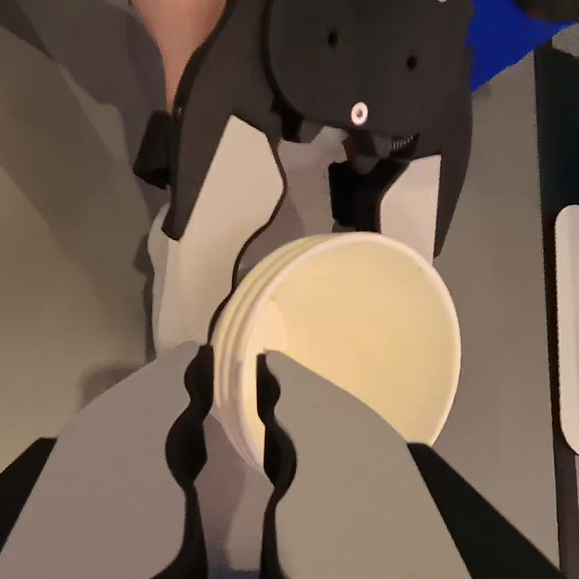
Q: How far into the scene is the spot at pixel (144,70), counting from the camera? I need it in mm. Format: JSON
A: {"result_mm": 381}
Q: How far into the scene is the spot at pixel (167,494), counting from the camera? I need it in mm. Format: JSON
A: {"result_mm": 75}
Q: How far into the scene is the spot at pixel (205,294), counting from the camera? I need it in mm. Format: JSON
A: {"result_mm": 177}
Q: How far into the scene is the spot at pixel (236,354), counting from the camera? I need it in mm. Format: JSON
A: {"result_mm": 150}
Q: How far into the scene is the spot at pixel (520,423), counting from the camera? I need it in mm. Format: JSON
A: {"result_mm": 420}
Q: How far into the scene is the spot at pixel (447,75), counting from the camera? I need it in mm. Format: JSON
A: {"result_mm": 196}
